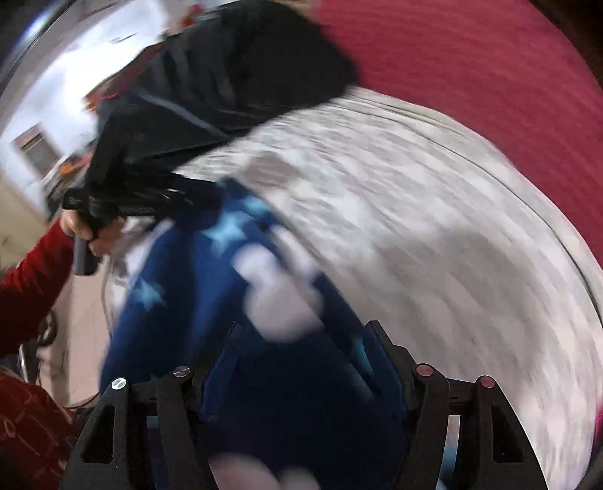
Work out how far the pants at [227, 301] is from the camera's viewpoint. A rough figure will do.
About 183 mm.

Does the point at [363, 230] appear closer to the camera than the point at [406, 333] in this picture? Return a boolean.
false

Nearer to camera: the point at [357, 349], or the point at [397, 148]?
Pretty sure it's the point at [357, 349].

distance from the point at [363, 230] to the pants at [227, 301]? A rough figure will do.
Close to 143 mm.

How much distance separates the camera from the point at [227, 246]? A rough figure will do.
Its depth is about 206 mm.

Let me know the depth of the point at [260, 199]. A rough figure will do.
About 258 mm.

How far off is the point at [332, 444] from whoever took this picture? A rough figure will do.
About 123 mm from the camera.

